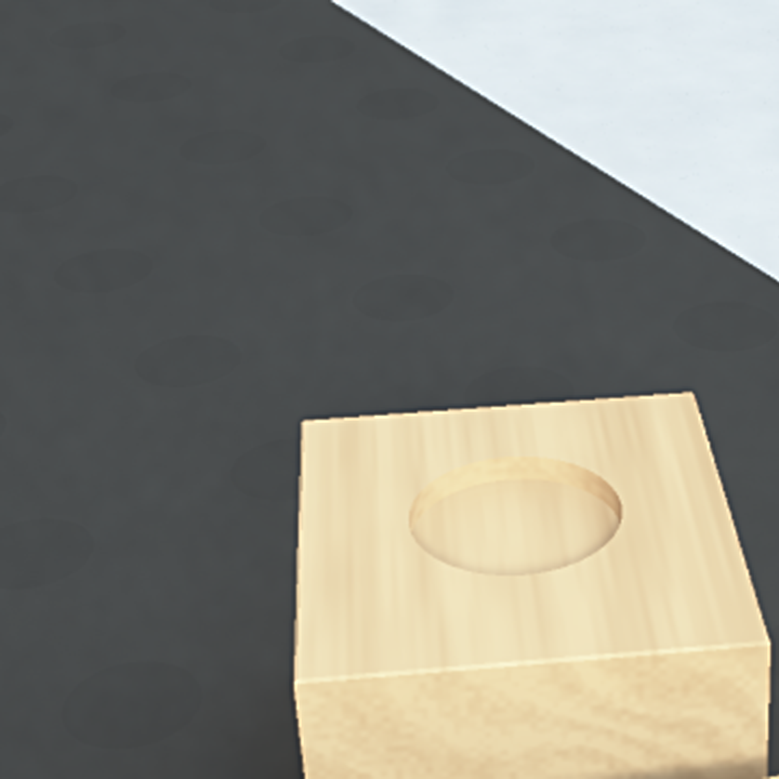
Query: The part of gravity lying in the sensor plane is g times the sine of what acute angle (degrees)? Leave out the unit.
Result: 60
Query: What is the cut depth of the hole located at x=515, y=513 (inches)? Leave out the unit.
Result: 0.2
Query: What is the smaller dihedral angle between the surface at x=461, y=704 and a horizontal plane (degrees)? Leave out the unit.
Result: 90
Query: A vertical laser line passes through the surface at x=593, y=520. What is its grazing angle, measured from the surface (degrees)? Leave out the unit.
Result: 90
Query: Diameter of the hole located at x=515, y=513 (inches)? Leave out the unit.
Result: 1.4
